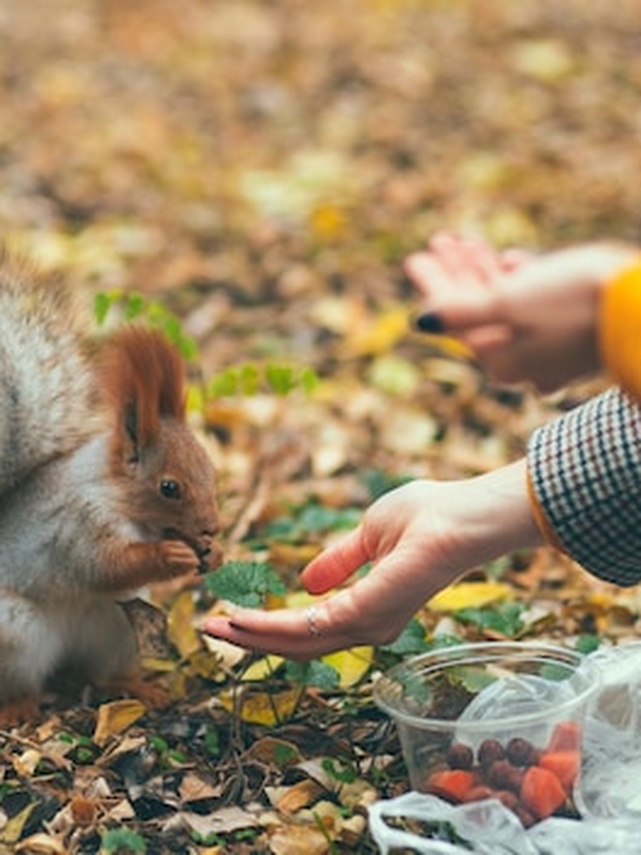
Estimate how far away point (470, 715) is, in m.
2.084
